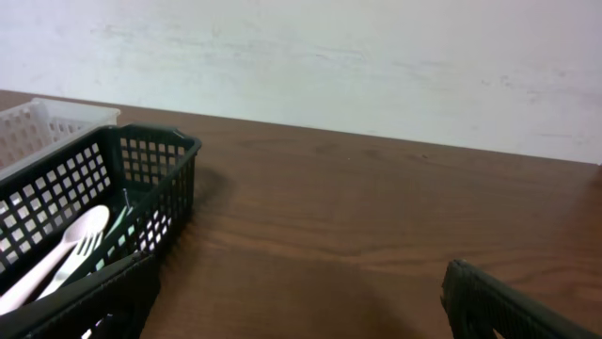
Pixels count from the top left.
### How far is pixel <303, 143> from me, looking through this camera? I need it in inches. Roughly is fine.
22 inches

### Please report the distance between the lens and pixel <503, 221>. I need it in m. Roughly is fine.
0.41 meters

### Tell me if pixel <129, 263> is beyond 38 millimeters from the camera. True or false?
true

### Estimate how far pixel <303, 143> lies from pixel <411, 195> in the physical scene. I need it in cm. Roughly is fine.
21 centimeters

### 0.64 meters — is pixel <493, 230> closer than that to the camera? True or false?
true

